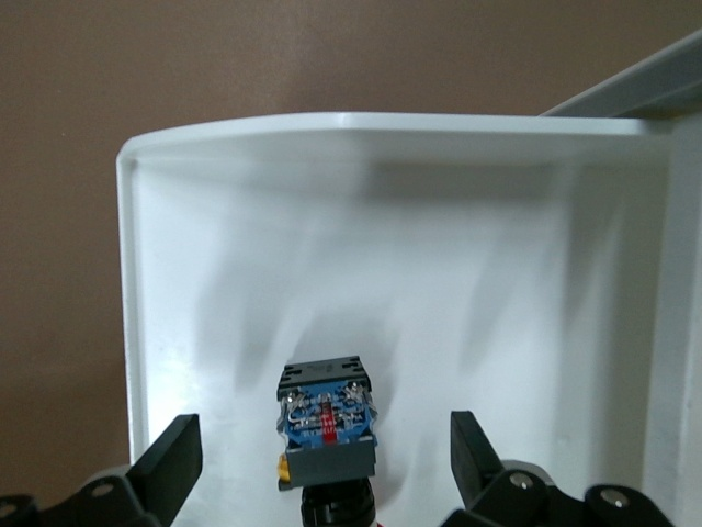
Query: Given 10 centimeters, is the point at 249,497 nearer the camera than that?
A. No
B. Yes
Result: A. No
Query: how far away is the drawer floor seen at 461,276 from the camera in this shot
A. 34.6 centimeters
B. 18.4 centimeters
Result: B. 18.4 centimeters
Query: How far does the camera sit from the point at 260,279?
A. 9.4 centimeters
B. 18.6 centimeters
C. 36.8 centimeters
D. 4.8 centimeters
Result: B. 18.6 centimeters
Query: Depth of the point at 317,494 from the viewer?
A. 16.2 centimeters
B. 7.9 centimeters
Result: A. 16.2 centimeters
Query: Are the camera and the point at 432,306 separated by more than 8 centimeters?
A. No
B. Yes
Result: B. Yes
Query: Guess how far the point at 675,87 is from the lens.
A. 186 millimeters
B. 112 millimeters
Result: B. 112 millimeters
